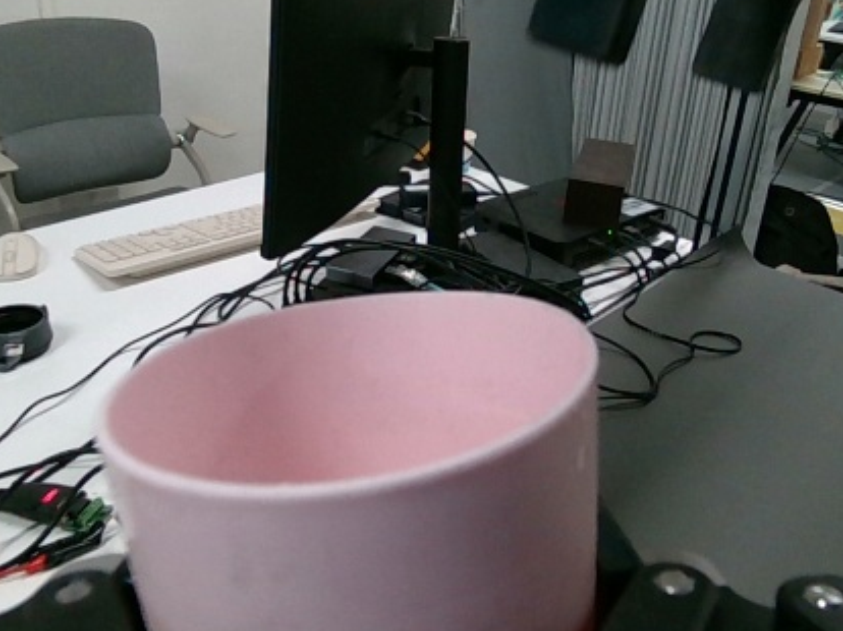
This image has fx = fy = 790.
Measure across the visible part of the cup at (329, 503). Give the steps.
Actual size ≈ 6.4 cm
Opposite edges: (117, 503), (595, 503)
Size in the image = 595 − 117 = 478 px
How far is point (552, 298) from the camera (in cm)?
97.2
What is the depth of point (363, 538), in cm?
8.9
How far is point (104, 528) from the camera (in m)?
0.626
